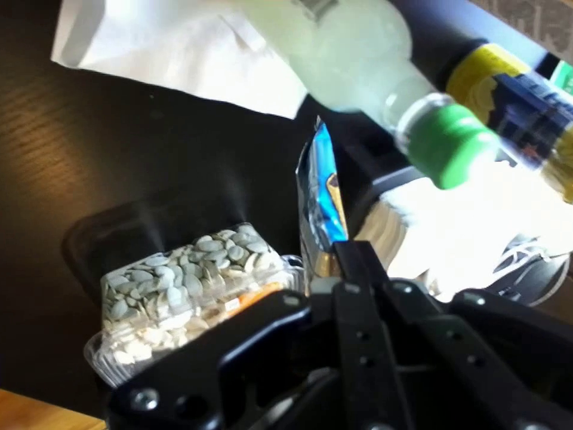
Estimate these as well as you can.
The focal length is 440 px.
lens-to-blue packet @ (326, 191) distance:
0.192 metres.
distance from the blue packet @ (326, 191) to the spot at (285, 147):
0.176 metres.
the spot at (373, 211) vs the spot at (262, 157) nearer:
The spot at (262, 157).
